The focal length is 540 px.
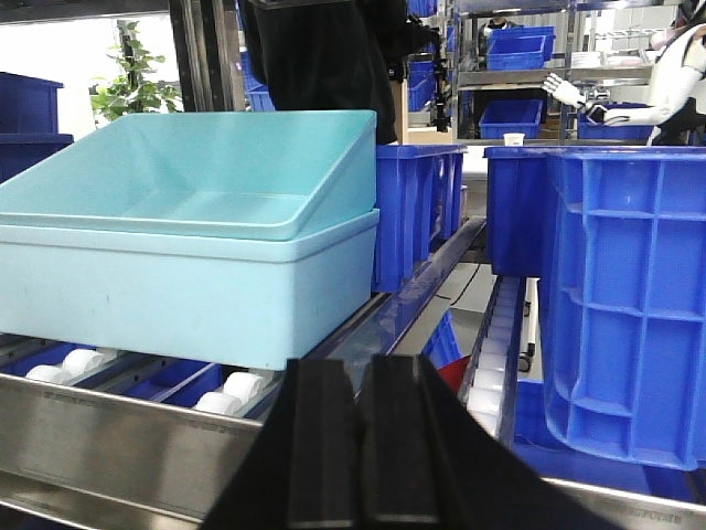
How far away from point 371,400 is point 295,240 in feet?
1.006

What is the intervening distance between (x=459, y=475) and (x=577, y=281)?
0.842 ft

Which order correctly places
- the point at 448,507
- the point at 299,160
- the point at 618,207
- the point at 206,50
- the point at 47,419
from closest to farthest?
1. the point at 448,507
2. the point at 618,207
3. the point at 47,419
4. the point at 299,160
5. the point at 206,50

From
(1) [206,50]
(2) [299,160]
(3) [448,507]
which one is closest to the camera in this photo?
(3) [448,507]

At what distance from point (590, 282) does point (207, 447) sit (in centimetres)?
23.1

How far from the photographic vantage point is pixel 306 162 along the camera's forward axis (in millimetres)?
634

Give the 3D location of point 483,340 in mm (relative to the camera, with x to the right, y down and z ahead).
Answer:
(124, 90, 521)

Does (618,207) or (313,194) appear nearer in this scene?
(618,207)

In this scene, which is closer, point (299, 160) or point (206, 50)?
point (299, 160)

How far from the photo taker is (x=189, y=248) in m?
0.404

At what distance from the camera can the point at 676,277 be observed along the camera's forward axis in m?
0.274

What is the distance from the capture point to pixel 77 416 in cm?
34.2

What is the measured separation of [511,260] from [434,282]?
0.591ft

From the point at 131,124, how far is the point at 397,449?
64.7 centimetres

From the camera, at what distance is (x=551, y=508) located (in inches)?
2.77

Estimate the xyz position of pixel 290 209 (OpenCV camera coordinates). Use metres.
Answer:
(-0.073, -0.044, 0.639)

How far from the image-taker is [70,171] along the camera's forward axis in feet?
1.930

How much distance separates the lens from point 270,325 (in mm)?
403

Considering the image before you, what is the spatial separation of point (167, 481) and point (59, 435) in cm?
7.8

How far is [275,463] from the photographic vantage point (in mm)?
84

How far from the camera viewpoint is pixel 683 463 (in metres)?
0.283

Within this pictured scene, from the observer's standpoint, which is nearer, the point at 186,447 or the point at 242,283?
the point at 186,447

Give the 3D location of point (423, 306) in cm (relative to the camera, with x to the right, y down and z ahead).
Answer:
(6.8, 5.9, 53.5)
